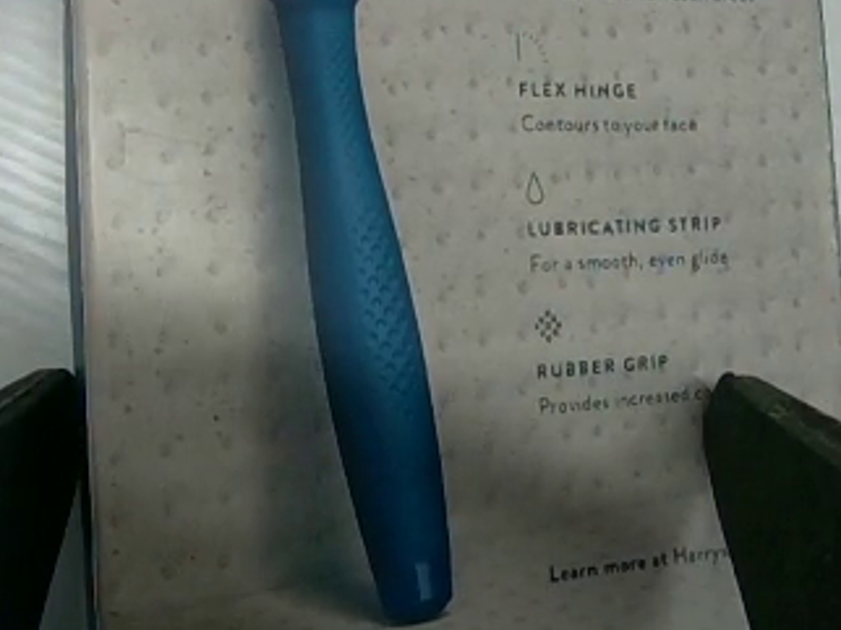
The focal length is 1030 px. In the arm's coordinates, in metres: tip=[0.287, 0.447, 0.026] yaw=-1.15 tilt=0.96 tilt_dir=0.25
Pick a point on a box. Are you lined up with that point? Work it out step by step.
Box: pixel (588, 87)
Spot straight below the gripper: (374, 382)
Gap right in the image ≈ 0.029 m
Gap up in the image ≈ 0.044 m
Image right, in the arm's axes = (cos(yaw), sin(yaw)) = (cos(-1.15), sin(-1.15)) = (0.408, -0.913)
Image up, in the arm's axes = (-sin(yaw), cos(yaw)) = (0.913, 0.408)
Move = gap right × image right + gap up × image up = 0.029 × (0.408, -0.913) + 0.044 × (0.913, 0.408) = (0.052, -0.009) m
Target = tip + move = (0.287, 0.447) + (0.052, -0.009) = (0.339, 0.438) m
Length of the move = √(0.052² + (-0.009)²) = 0.053 m
Lined up (within 0.02 m)? 0.053 ≥ 0.02, so no
